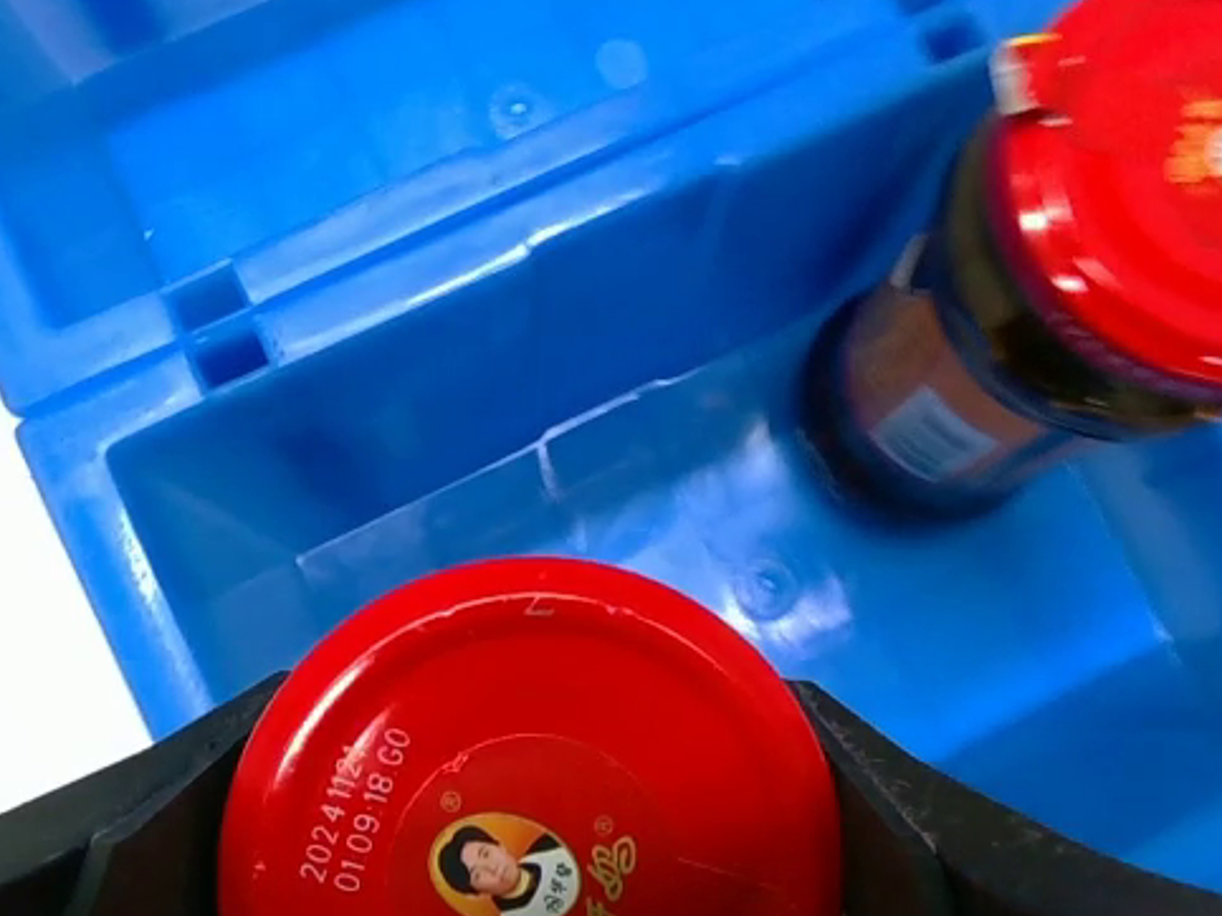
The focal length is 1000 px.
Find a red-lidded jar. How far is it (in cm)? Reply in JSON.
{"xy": [1167, 236], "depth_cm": 13.8}
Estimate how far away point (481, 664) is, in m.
0.105
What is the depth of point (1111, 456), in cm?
26.2
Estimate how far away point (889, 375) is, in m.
0.206
